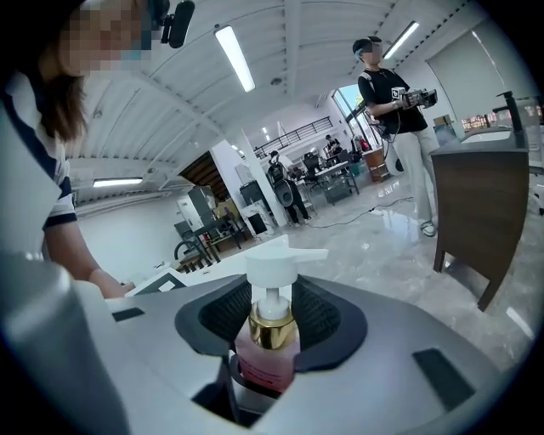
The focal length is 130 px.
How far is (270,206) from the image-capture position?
3.041m

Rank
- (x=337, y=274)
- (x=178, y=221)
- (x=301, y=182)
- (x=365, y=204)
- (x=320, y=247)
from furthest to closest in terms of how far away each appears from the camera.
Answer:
(x=178, y=221), (x=301, y=182), (x=365, y=204), (x=320, y=247), (x=337, y=274)

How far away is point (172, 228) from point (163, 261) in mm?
1222

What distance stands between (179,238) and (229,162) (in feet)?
10.356

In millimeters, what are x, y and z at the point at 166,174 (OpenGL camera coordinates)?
(-3190, 1228, -3143)

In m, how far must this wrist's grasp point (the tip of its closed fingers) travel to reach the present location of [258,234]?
2.660

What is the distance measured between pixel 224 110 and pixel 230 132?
56.0 cm

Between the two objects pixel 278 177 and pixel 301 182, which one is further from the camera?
pixel 301 182

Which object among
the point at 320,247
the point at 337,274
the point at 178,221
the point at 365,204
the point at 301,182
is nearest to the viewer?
the point at 337,274

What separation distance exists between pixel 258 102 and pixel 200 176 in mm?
2979

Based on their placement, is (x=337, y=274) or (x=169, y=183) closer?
(x=337, y=274)

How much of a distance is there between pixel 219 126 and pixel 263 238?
286.0 cm

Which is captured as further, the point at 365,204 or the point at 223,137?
the point at 223,137

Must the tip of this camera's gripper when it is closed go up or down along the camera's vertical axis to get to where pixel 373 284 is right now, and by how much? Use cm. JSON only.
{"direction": "down", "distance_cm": 43.8}

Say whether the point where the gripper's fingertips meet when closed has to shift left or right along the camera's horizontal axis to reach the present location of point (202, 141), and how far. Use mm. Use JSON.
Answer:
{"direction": "left", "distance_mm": 1771}

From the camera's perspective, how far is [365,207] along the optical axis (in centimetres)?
179.7

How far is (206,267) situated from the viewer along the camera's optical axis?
957 millimetres

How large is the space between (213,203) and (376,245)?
12.989ft

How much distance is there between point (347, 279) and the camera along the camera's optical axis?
0.874 metres

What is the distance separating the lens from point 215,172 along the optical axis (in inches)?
158.17

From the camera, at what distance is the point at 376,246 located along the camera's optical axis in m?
0.997

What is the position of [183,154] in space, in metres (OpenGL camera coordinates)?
(-2.435, 1.680, -2.927)

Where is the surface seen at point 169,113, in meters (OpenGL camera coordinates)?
(-1.728, 1.726, -1.472)

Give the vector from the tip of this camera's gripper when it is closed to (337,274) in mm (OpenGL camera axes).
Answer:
(578, -463, -869)

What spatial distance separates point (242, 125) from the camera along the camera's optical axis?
2672mm

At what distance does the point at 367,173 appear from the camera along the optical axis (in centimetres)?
269.5

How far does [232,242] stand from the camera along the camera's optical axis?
129.90 inches
